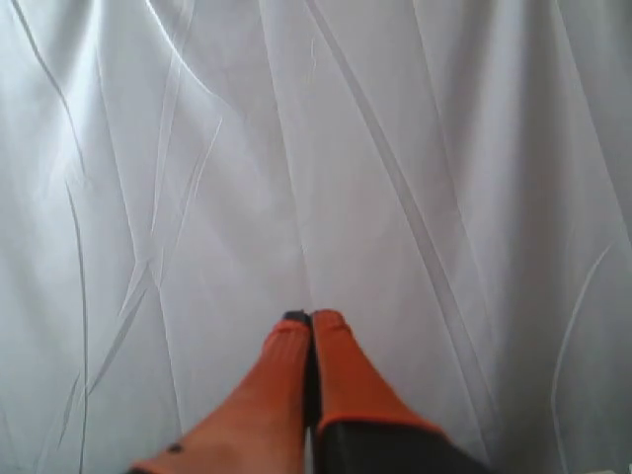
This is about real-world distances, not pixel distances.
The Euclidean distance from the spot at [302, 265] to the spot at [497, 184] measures 32.2 cm.
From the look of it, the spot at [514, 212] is 73.6 cm from the camera.
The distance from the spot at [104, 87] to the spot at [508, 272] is 71.7 cm.
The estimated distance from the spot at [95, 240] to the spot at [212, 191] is 21.4 cm.
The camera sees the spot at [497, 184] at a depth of 73.5 cm.
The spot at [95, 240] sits 81.4 cm from the camera.
